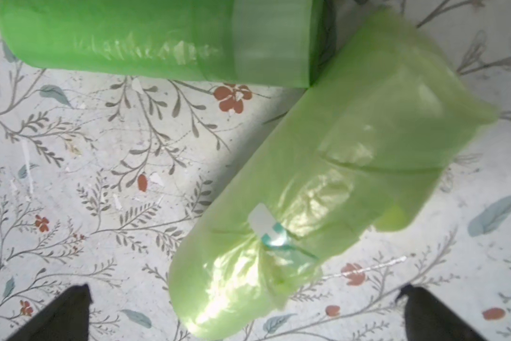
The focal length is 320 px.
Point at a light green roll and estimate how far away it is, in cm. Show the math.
Location: (344, 171)
Edges: (262, 145), (363, 230)
Span in pixels = sqrt((363 - 262)^2 + (230 - 145)^2) = 132 px
Physical span: about 4.7 cm
Distance from the camera = focal length * physical span / span in pixels = 320 * 4.7 / 132 = 11.4 cm
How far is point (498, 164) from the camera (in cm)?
13.1
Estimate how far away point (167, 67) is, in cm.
13.4
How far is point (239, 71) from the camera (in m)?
0.124
